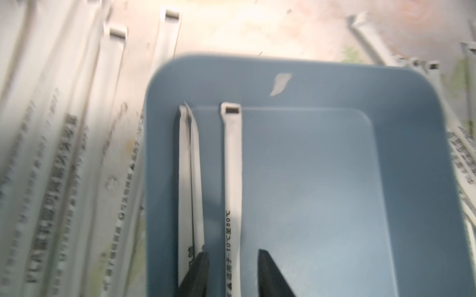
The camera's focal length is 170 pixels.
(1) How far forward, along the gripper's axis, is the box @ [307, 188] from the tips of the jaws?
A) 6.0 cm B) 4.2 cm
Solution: B
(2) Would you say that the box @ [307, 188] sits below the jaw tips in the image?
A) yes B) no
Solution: B
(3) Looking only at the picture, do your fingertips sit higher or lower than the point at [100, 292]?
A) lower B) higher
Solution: B
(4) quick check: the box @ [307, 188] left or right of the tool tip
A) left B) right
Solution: B
